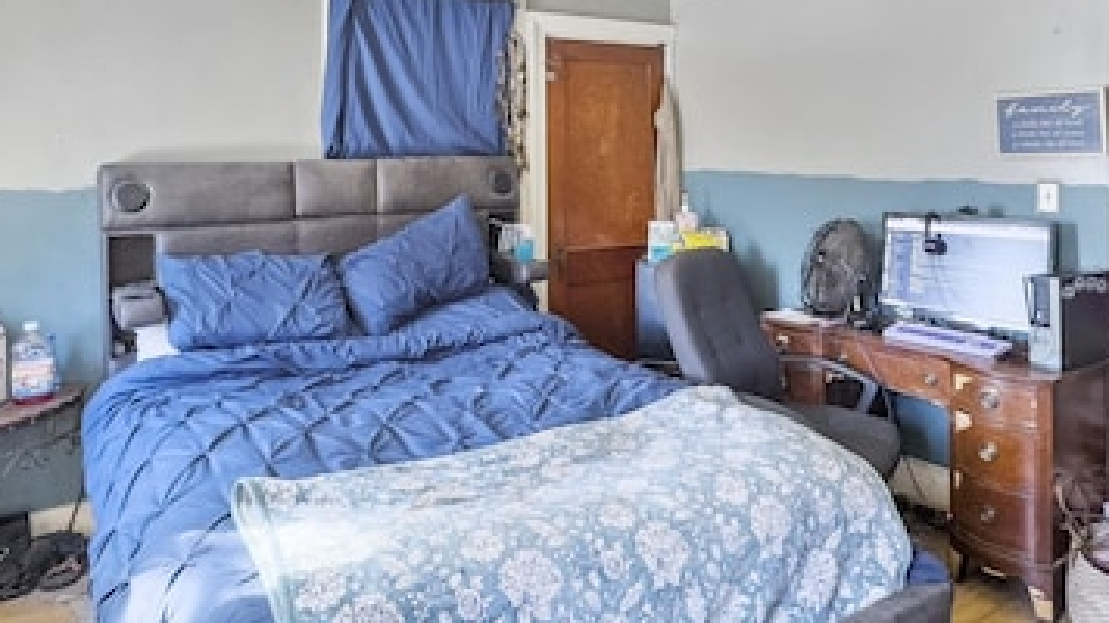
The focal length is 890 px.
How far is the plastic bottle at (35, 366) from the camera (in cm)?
331.2
